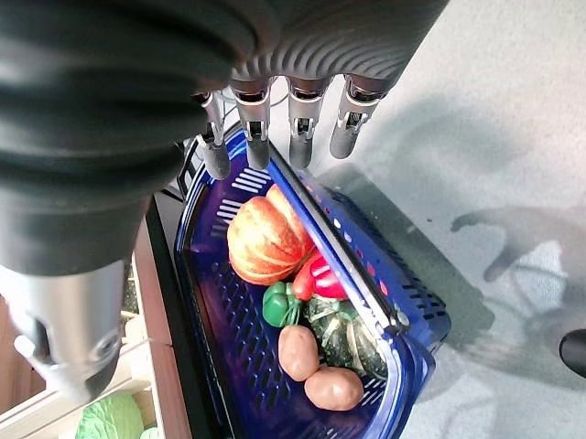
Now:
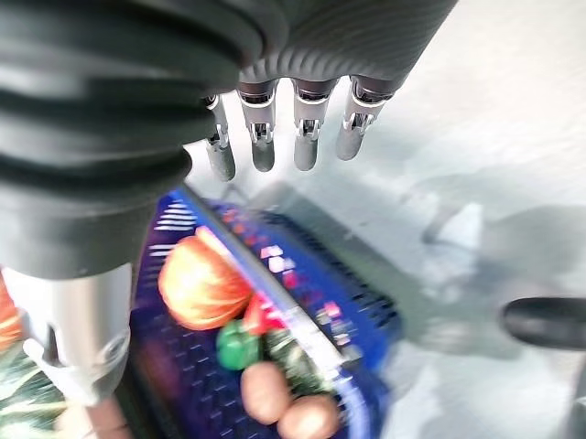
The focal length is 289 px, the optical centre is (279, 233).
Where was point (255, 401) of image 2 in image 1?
[287, 357]
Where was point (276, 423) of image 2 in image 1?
[303, 382]
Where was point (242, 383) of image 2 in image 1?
[279, 339]
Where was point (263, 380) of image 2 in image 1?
[297, 341]
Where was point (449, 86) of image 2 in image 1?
[558, 88]
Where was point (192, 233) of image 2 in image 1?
[263, 194]
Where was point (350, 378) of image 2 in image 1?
[391, 342]
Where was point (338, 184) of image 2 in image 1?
[409, 175]
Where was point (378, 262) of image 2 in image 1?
[436, 261]
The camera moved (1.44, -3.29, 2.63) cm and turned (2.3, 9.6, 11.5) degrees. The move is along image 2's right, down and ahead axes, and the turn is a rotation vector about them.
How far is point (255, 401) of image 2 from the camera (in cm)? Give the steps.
In image 1: (287, 357)
Lens distortion: small
Without the rotation = (287, 357) rotated by (-2.3, -9.6, -11.5) degrees = (265, 372)
Parallax in y = 372 - 401 = -29 px
Pixels from centre = 372 - 233 = 139 px
Depth = (focal length × move down - pixels from centre × move ahead) / parallax = (289 × (-3.29) - 139 × 2.63) / (-29) = (-950.81 - 365.57) / (-29) = -1316.38 / (-29) = 45.4 cm
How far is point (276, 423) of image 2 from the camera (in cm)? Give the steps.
In image 1: (303, 382)
Lens distortion: small
Without the rotation = (303, 382) rotated by (-2.3, -9.6, -11.5) degrees = (286, 393)
Parallax in y = 393 - 423 = -30 px
Pixels from centre = 393 - 233 = 160 px
Depth = (focal length × move down - pixels from centre × move ahead) / parallax = (289 × (-3.29) - 160 × 2.63) / (-30) = (-950.81 - 420.8) / (-30) = -1371.61 / (-30) = 45.7 cm
